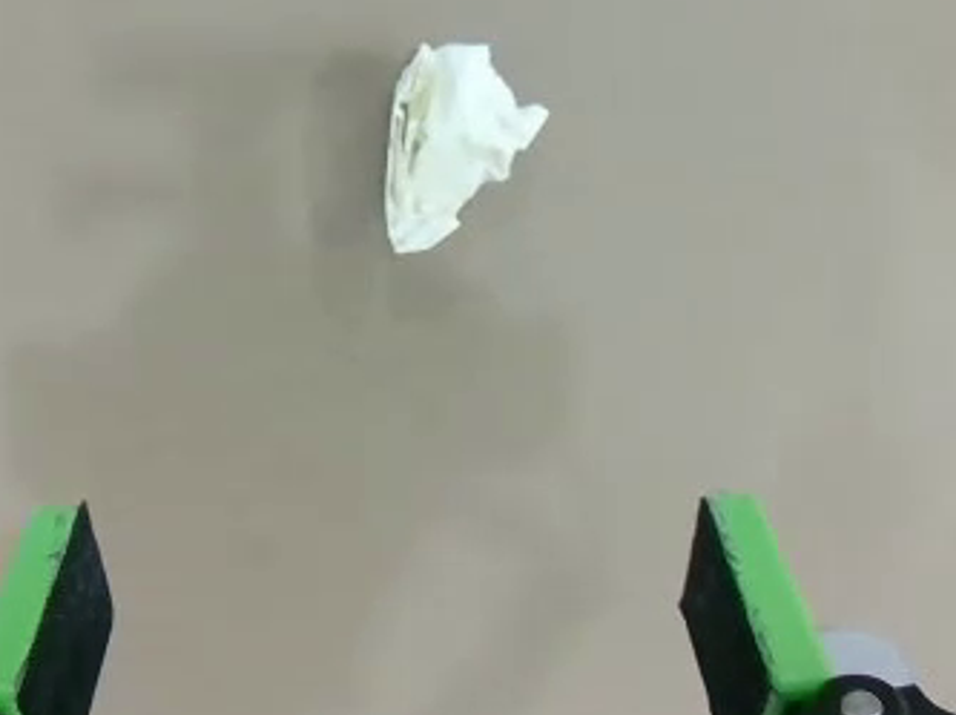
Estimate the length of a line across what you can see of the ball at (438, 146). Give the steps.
Actual size ≈ 3.4 cm
Edge pixels: (394, 101), (481, 189)
Size in pixels = √((481 - 394)² + (189 - 101)²) = 124 px
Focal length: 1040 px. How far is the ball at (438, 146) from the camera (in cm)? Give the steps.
Depth = focal length × actual size / size in pixels = 1040 × 3.4 / 124 = 28.5 cm
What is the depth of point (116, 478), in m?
0.286
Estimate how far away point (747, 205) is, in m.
0.314
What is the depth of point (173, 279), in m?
0.288
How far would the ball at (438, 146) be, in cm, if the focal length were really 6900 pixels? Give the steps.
Depth = focal length × actual size / size in pixels = 6900 × 3.4 / 124 = 189.2 cm
